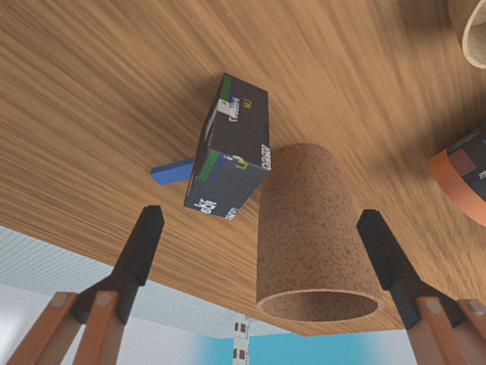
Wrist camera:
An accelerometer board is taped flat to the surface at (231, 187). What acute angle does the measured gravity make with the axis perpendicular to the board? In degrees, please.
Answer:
0
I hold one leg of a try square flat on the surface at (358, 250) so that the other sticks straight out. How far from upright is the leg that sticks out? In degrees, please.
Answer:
89
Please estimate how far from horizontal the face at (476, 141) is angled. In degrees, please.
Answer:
76
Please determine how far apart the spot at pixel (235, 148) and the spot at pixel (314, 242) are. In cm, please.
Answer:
8
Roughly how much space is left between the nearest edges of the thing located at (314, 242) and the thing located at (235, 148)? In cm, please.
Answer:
3
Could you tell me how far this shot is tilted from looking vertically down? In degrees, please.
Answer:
50
